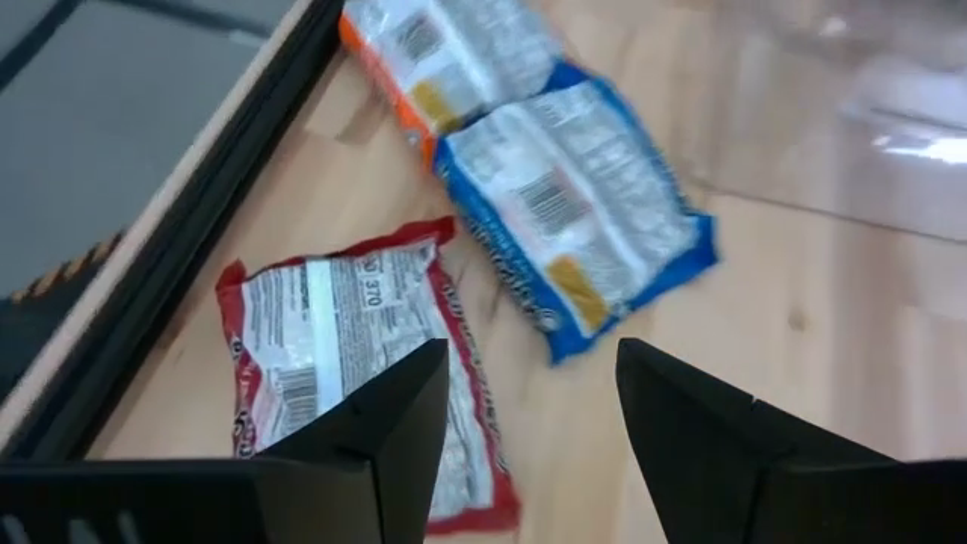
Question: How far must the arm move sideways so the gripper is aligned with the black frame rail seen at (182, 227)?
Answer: left by 0.182 m

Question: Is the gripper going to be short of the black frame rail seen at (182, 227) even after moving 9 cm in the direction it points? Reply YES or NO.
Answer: YES

